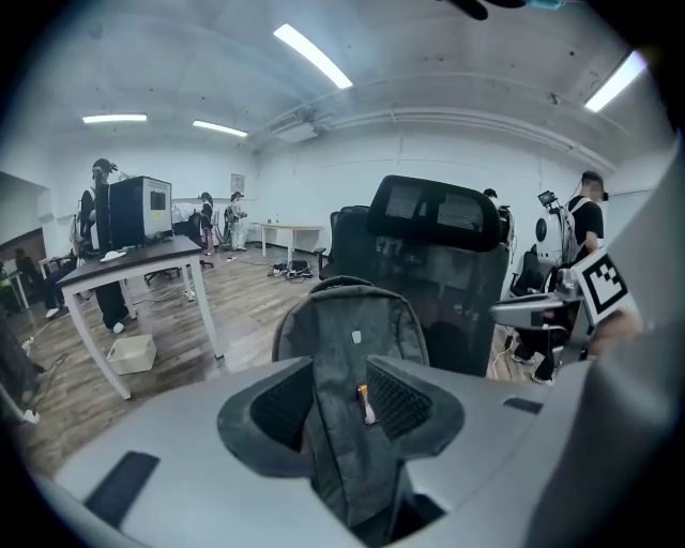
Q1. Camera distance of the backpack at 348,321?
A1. Its depth is about 0.30 m.

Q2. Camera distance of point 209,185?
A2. Its depth is about 3.39 m.

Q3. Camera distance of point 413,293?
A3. Its depth is about 0.39 m.

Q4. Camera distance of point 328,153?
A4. Its depth is about 3.11 m.

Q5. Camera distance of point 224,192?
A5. Its depth is about 3.84 m.

